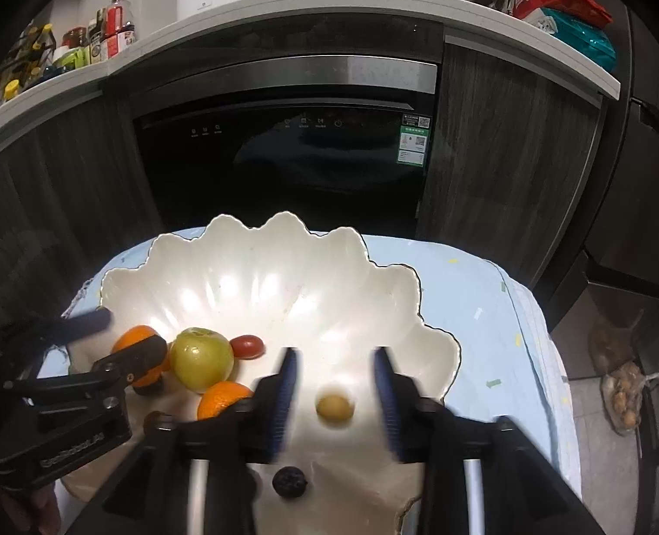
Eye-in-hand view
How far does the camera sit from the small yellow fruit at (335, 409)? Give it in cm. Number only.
15.3
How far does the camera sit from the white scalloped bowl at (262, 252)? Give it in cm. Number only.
23.2
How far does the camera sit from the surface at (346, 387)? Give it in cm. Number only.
17.3
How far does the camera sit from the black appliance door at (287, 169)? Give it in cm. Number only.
43.8
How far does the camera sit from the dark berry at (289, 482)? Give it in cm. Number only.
11.6
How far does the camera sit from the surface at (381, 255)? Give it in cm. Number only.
28.7
